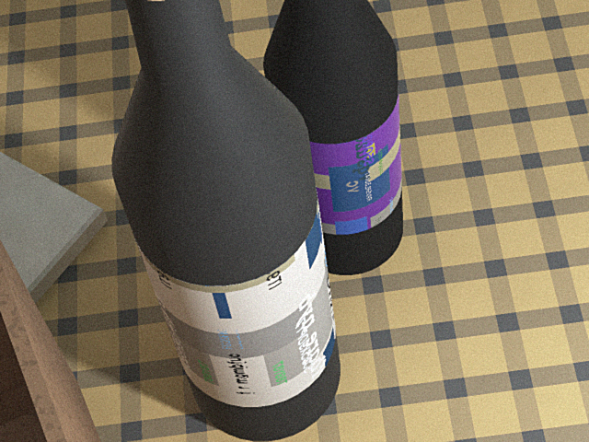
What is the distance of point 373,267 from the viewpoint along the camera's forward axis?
0.648 metres

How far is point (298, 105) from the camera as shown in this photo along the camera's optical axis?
0.537 m

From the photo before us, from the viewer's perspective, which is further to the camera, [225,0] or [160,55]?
[225,0]

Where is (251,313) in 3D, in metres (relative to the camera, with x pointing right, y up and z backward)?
(-0.017, -0.037, -0.497)

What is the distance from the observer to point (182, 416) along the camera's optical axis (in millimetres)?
613

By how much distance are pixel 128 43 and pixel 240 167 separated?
0.341 meters

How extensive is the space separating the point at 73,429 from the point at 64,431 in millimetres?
40

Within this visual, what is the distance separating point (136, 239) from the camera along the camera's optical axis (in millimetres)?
486

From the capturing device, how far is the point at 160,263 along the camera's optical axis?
18.81 inches

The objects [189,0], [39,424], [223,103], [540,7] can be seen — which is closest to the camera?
[189,0]

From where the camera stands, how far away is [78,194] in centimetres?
69.5

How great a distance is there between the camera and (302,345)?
53.9 cm

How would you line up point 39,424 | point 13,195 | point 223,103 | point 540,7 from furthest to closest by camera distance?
1. point 540,7
2. point 13,195
3. point 39,424
4. point 223,103

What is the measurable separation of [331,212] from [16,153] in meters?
0.216

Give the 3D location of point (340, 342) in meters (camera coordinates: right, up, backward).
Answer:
(0.024, -0.062, -0.628)

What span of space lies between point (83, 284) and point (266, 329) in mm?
182

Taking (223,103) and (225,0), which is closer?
(223,103)

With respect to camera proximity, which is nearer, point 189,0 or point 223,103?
point 189,0

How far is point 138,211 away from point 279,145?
0.058 meters

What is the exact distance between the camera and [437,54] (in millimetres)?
726

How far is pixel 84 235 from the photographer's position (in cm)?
66.6

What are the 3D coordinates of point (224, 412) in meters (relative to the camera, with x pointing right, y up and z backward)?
(-0.033, -0.090, -0.582)

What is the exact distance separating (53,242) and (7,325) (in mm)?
210
